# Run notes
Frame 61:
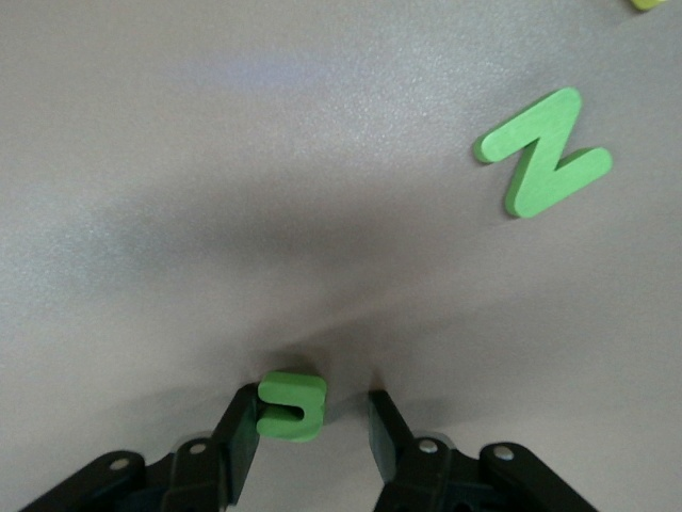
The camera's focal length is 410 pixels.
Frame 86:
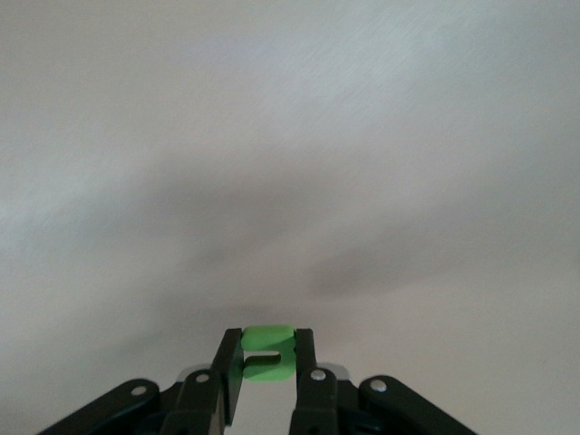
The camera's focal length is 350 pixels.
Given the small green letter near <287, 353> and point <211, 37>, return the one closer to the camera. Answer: The small green letter near <287, 353>
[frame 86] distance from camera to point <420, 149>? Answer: ~19.5cm
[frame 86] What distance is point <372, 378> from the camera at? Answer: ~11.4cm
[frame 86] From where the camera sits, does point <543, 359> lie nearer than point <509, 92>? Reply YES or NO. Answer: NO
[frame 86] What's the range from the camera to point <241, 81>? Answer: ~18.8cm
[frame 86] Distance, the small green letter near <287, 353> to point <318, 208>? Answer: ~8.8cm
